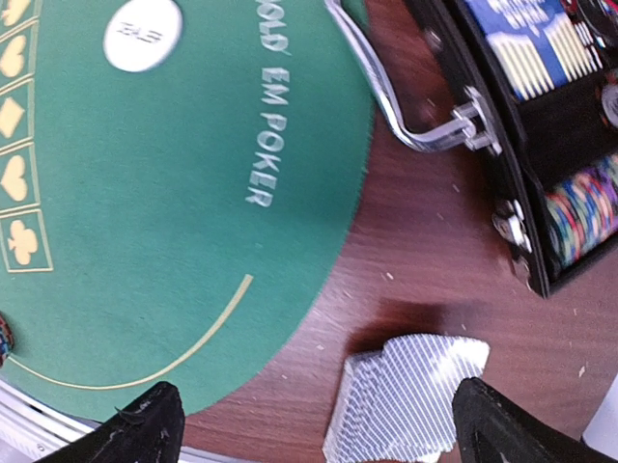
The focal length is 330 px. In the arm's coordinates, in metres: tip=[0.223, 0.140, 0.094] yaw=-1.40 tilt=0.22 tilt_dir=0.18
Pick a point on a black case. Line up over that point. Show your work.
Black case: at (552, 134)
Spot straight below the gripper: (317, 301)
Gap right in the image ≈ 0.136 m
Gap up in the image ≈ 0.094 m
Image right, in the arm's axes = (cos(yaw), sin(yaw)) = (cos(-1.40), sin(-1.40)) = (0.170, -0.985)
Image up, in the arm's axes = (-sin(yaw), cos(yaw)) = (0.985, 0.170)
Move = gap right * image right + gap up * image up = 0.136 * (0.170, -0.985) + 0.094 * (0.985, 0.170) = (0.116, -0.118) m
Goal = tip + move = (0.223, 0.140) + (0.116, -0.118) = (0.339, 0.022) m
Distance to move = sqrt(0.116^2 + (-0.118)^2) = 0.165 m
Lined up before the move (within 0.02 m)? 0.165 >= 0.02, so no
